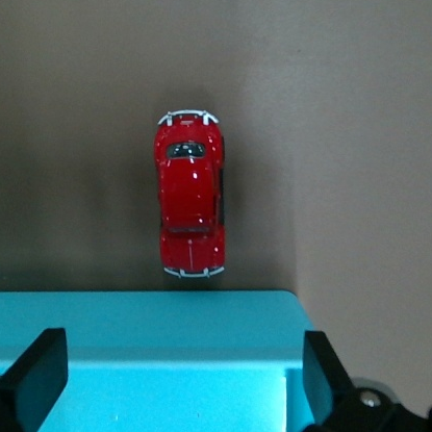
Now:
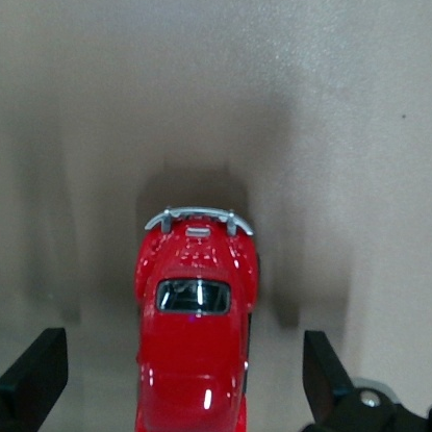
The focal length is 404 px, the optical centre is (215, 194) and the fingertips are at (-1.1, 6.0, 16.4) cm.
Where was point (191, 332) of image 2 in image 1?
[186, 168]
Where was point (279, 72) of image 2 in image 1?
[226, 31]
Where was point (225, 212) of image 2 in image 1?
[201, 111]
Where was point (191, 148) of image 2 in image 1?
[181, 78]
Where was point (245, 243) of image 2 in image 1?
[213, 127]
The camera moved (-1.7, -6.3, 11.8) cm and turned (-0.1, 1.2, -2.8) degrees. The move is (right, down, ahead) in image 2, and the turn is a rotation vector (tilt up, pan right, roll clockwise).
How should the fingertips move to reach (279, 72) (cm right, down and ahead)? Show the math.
Match in image 1: (226, 31)
Lens distortion: small
Without the rotation = (226, 31) rotated by (0.1, -1.2, 2.8) degrees = (226, 31)
Shift in x = 226 - 279 = -53 px
Pixels from centre = 226 - 215 = 11 px
Depth = (focal length * move right - pixels from centre * move ahead) / shift = (404 * (-1.7) - 11 * 11.8) / (-53) = (-686.8 - 129.8) / (-53) = -816.6 / (-53) = 15.4 cm
Right of the camera = (x - centre x) * depth / focal length = (279 - 215) * 15.4 / 404 = 2.4 cm
Down from the camera = (y - centre y) * depth / focal length = (72 - 194) * 15.4 / 404 = -4.7 cm
Offset = (right, down, depth) - fingertips = (2.4, -4.7, 15.4) - (-1.1, 6.0, 16.4) = (3.5, -10.7, -1.0) cm
Between the fingers? no
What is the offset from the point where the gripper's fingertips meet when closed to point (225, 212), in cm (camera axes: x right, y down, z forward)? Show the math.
Match in image 1: (201, 111)
Lens distortion: small
Without the rotation = (201, 111) rotated by (0.1, -1.2, 2.8) degrees = (197, 109)
Shift in y = 109 - 212 = -103 px
Pixels from centre = 109 - 194 = -85 px
Depth = (focal length * move down - pixels from centre * move ahead) / shift = (404 * (-6.3) - (-85) * 11.8) / (-103) = (-2545.2 - (-1003)) / (-103) = -1542.2 / (-103) = 15.0 cm
Right of the camera = (x - centre x) * depth / focal length = (225 - 215) * 15.0 / 404 = 0.4 cm
Down from the camera = (y - centre y) * depth / focal length = (212 - 194) * 15.0 / 404 = 0.7 cm
Offset = (right, down, depth) - fingertips = (0.4, 0.7, 15.0) - (-1.1, 6.0, 16.4) = (1.5, -5.3, -1.4) cm
Between the fingers? no
